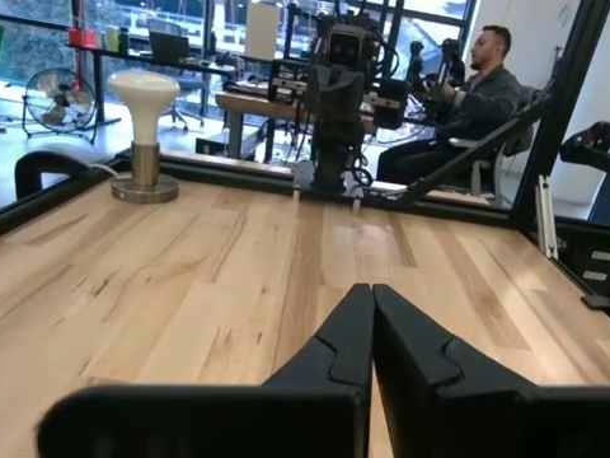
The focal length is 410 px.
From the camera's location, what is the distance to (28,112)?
3884mm

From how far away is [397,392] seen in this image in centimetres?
7.8

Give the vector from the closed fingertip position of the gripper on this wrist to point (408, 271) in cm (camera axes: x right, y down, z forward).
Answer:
(11.9, 3.6, 42.8)

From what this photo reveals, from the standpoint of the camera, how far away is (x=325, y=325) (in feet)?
0.261

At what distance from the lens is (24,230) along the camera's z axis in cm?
50.9

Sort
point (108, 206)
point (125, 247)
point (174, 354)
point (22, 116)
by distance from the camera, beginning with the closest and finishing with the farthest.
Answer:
point (174, 354), point (125, 247), point (108, 206), point (22, 116)

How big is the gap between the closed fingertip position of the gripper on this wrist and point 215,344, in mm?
282

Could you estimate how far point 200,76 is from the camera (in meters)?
4.096

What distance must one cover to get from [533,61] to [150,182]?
4322 millimetres

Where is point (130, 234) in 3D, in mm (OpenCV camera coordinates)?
(-218, 7, 533)

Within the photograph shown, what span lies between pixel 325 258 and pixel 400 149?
6.612 feet

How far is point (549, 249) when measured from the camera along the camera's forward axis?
64.6 centimetres

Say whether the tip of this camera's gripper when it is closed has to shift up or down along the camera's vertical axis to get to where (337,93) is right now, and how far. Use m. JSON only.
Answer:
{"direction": "up", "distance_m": 0.188}

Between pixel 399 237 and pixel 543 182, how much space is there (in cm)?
28.9

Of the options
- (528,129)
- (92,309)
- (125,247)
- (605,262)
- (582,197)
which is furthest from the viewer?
(582,197)

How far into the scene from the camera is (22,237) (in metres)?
0.495

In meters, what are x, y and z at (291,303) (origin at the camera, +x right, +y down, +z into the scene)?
(-0.013, 0.078, 0.434)

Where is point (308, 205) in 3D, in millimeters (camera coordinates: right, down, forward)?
(7, -41, 720)

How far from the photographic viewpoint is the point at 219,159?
874 millimetres

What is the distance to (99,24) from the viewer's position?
13.700 ft

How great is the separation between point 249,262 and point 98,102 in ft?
13.800

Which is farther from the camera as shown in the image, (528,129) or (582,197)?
(582,197)

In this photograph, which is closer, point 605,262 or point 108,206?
point 108,206

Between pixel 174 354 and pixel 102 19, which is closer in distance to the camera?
pixel 174 354

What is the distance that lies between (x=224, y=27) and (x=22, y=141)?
207.0cm

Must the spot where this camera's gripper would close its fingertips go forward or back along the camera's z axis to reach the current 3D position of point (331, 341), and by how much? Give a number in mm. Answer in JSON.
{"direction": "back", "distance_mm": 36}

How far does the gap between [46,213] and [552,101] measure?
0.779 m
